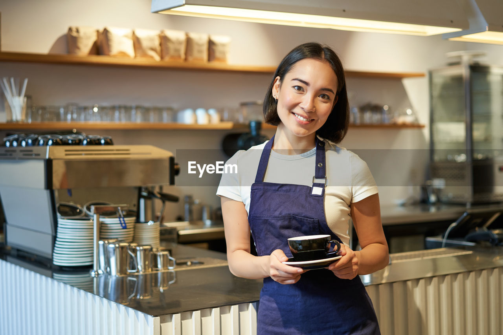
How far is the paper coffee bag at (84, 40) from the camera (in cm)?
396.3
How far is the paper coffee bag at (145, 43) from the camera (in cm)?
415.6
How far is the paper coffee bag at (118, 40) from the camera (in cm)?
403.9
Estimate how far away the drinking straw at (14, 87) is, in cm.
382.6
